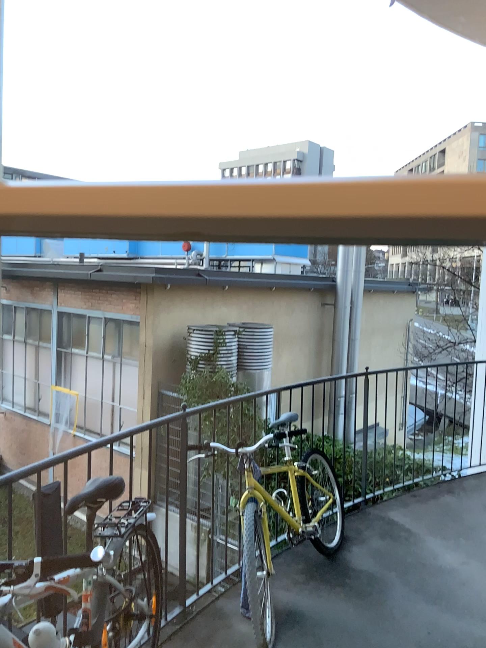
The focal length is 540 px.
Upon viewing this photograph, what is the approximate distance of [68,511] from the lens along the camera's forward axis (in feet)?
3.02

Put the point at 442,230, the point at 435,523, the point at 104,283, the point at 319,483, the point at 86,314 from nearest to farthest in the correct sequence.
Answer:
the point at 442,230 < the point at 319,483 < the point at 435,523 < the point at 86,314 < the point at 104,283

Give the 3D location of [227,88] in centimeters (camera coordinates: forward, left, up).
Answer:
(159, 4, 67)

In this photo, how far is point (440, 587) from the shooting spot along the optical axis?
0.71 m

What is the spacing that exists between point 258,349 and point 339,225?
1.62m

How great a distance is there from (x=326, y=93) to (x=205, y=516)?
2.16 metres

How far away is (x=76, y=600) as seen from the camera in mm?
955

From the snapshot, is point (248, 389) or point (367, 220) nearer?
point (367, 220)

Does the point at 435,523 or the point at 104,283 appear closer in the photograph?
the point at 435,523

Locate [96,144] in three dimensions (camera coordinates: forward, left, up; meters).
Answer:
(0.94, 0.25, 0.30)

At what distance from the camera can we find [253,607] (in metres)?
2.06

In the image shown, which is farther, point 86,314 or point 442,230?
point 86,314

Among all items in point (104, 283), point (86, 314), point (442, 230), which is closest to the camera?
point (442, 230)

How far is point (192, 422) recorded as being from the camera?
1496 mm

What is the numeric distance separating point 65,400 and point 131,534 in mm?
478

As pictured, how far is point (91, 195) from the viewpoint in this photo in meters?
0.31

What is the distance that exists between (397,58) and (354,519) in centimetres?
430

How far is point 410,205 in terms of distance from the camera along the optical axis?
250mm

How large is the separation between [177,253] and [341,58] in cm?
216

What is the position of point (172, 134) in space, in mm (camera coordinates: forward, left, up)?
(1268, 164, 430)

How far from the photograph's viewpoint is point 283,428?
67cm

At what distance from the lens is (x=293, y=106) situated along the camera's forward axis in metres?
2.23

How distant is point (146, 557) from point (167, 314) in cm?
58
